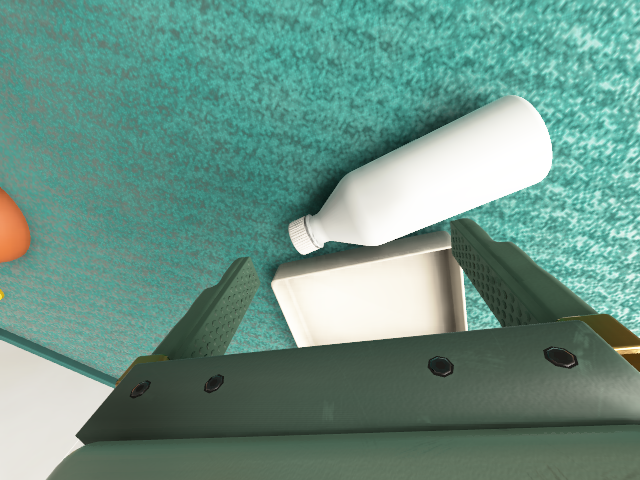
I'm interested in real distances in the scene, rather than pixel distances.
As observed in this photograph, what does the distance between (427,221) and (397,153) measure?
0.055m

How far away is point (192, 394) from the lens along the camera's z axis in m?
0.062

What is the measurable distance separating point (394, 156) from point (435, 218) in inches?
2.15

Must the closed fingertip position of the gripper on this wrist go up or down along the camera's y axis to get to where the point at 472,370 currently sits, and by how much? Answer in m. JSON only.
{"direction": "down", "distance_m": 0.016}

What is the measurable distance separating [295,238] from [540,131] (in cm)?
18.0

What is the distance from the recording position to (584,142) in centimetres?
21.7

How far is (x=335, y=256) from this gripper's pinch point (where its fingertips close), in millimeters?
121

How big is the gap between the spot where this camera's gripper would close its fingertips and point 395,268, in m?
0.148

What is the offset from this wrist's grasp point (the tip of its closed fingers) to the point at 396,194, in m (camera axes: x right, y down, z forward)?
(0.039, -0.040, 0.036)

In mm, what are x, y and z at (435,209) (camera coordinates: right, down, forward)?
(82, -22, 190)

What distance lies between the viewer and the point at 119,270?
1.069 ft

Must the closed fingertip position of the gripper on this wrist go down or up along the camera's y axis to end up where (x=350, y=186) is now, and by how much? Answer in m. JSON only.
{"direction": "up", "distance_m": 0.049}

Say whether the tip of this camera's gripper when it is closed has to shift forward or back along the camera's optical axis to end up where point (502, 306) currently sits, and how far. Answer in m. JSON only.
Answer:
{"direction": "back", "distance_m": 0.061}

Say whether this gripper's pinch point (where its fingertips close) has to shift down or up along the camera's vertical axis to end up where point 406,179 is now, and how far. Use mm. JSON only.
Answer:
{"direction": "up", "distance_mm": 50}

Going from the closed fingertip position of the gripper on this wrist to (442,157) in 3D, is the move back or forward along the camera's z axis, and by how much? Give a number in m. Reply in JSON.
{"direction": "forward", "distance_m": 0.027}

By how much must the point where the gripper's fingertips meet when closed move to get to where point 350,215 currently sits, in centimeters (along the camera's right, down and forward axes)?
(0.8, -2.7, 4.9)

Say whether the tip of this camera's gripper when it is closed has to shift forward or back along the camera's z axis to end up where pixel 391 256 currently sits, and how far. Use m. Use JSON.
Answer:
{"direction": "forward", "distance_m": 0.091}

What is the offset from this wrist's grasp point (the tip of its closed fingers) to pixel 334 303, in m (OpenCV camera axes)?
(0.002, 0.065, 0.159)

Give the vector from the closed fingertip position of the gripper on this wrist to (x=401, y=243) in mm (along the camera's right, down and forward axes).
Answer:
(64, -5, 106)

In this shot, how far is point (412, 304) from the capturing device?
0.301m
